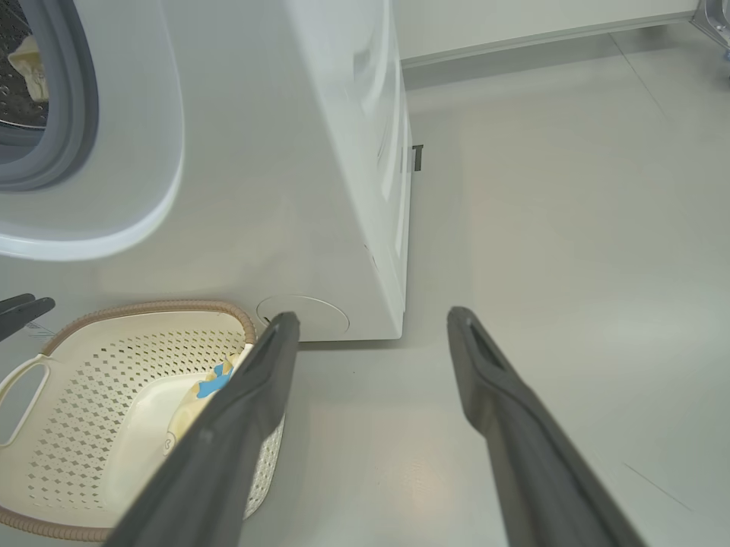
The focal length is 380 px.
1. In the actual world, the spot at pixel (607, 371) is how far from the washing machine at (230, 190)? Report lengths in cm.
42.9 cm.
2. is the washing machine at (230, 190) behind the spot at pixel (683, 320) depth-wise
No.
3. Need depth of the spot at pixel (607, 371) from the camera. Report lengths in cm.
40.5 cm.
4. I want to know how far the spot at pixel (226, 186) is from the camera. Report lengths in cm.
28.5 cm.
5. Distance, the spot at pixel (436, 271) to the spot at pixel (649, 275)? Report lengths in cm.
27.1 cm.
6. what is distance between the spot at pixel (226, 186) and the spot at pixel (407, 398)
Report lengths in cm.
30.8 cm.
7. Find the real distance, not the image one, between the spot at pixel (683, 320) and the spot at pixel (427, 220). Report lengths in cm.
35.8 cm.
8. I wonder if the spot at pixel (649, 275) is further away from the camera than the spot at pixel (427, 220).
No.
